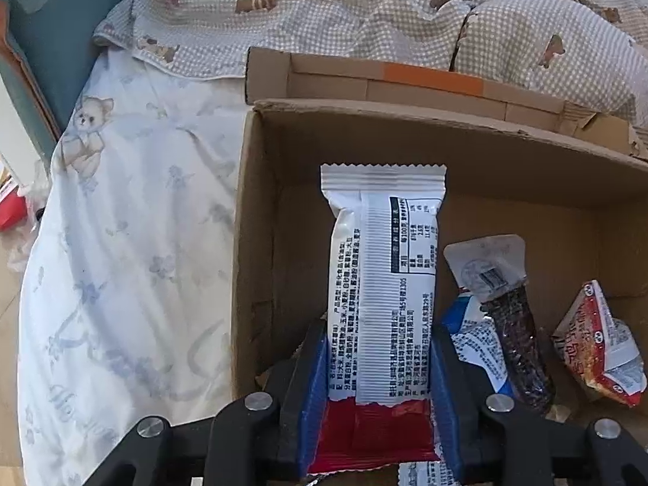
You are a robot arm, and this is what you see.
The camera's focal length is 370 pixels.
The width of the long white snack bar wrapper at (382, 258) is 3 cm.
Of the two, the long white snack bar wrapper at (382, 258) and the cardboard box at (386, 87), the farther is the cardboard box.
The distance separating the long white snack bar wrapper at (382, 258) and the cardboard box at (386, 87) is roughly 24 cm.
